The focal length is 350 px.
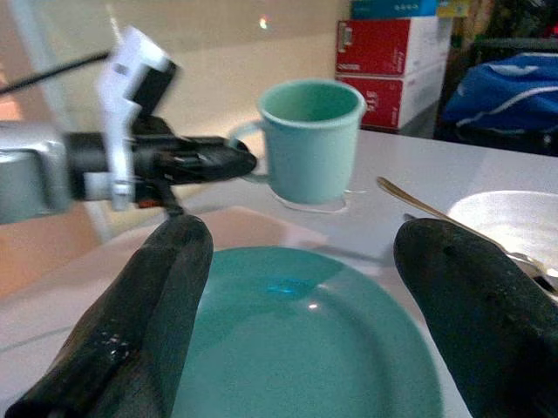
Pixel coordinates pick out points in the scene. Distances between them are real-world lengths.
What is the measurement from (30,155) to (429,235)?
212 mm

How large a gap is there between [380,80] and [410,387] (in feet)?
2.051

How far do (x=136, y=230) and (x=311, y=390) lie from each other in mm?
294

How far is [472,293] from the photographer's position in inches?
2.71

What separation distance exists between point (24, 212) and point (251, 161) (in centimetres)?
15.5

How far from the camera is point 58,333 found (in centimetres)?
27.8

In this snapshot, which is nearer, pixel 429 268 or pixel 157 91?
pixel 429 268

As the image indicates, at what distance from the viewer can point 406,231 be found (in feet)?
0.314

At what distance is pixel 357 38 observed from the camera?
69.1 cm

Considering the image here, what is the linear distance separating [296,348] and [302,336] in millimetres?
11

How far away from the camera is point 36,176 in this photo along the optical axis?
0.204 meters

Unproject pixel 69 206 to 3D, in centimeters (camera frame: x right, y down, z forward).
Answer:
(-13.5, 0.1, 22.7)

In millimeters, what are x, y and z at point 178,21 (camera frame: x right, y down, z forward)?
(-121, -219, 419)

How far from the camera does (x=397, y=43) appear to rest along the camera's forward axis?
0.658 m

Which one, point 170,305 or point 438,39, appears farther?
point 438,39

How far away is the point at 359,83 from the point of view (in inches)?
28.43

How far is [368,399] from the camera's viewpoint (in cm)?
20.3

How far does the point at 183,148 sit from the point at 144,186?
0.126 feet

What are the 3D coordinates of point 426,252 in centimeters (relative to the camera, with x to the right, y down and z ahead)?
(3.6, 1.2, 8.5)

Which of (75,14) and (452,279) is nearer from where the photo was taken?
(452,279)

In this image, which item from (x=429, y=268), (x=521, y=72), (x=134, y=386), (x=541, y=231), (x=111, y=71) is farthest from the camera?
(x=521, y=72)

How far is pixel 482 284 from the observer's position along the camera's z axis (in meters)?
0.067

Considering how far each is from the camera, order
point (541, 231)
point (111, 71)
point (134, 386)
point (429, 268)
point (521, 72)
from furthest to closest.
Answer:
point (521, 72), point (541, 231), point (111, 71), point (429, 268), point (134, 386)
